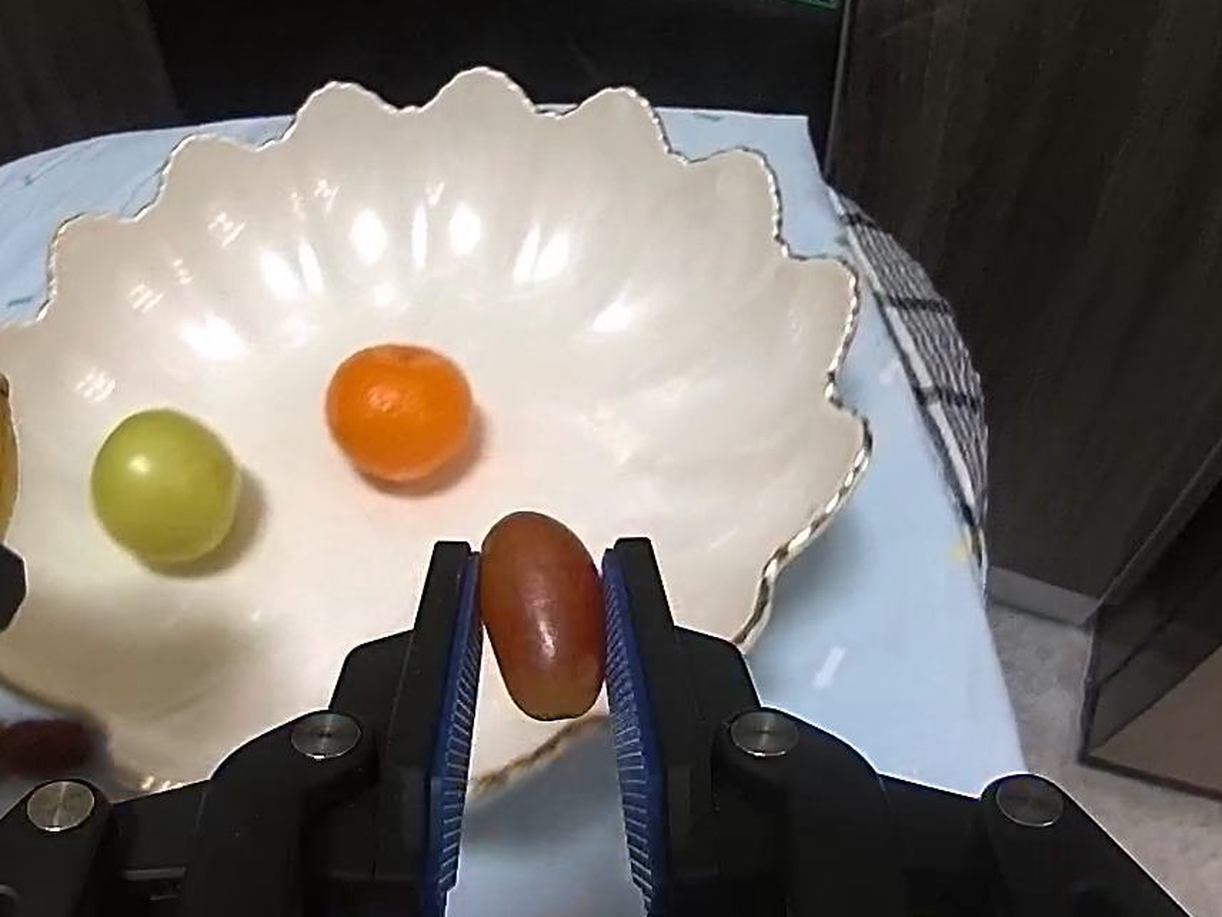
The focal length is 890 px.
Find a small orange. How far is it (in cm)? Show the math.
Pixel: (401, 412)
Edges: (326, 414), (473, 414)
Size in the image = 473 - 326 = 147 px
Real size ≈ 4.5 cm
Distance from the camera = focal length · real size / size in the image = 890 · 4.5 / 147 = 27.2 cm
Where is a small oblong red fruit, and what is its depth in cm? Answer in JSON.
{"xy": [537, 586], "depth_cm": 10.9}
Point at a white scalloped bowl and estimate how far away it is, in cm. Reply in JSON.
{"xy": [624, 309], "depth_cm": 31.8}
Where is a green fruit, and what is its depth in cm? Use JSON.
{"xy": [164, 483], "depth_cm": 24.0}
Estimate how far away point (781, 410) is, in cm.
24.8
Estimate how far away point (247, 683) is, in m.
0.232
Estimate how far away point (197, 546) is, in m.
0.249
